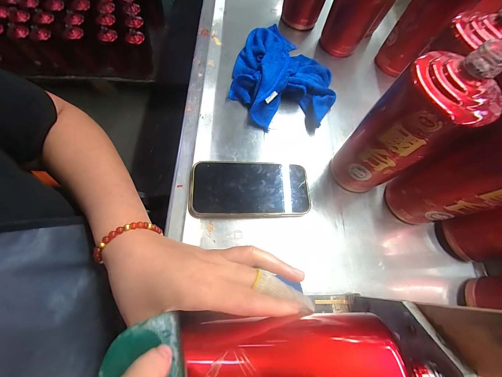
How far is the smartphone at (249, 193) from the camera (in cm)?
30.7
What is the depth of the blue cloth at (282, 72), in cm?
38.7
